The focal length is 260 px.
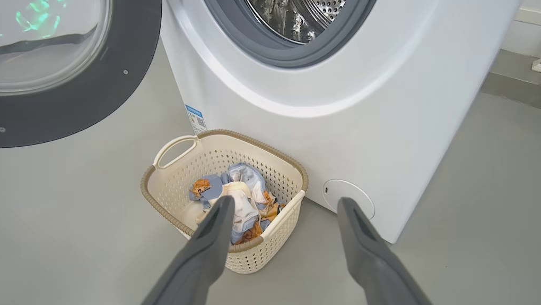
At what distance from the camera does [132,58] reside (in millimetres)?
464

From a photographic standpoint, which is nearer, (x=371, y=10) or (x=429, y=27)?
(x=429, y=27)

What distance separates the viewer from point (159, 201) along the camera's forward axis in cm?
49.7

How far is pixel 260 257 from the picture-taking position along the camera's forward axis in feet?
1.321

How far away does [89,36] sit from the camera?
15.91 inches

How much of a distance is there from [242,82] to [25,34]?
1.053ft

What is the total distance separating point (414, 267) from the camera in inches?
17.78

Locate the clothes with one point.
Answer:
[241, 204]

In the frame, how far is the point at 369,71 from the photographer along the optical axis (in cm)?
32.7

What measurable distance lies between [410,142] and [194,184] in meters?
0.425

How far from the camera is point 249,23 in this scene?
458 millimetres

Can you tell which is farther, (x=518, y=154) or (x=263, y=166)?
(x=518, y=154)

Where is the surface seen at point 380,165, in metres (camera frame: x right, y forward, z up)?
(0.158, 0.378, -0.019)

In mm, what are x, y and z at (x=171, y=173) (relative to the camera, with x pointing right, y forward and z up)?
(-198, 532, -42)

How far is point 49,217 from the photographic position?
0.603 metres

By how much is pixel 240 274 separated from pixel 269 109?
300 mm

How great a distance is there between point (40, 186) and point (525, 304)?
1060mm

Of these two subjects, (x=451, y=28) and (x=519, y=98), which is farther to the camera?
(x=519, y=98)
